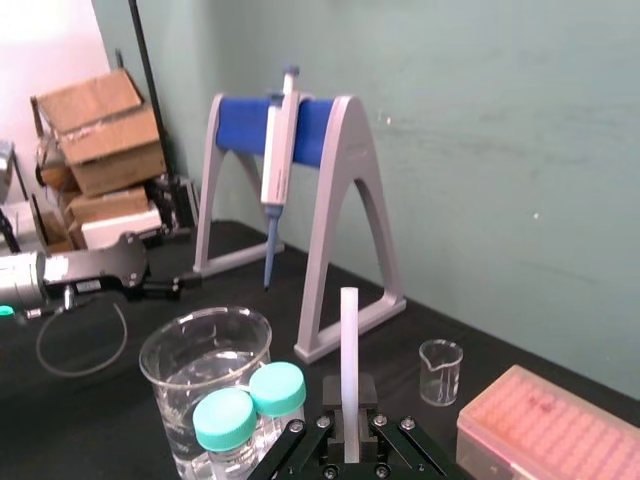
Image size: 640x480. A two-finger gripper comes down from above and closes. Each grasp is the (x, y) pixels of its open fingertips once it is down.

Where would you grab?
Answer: [[407, 373], [471, 383]]

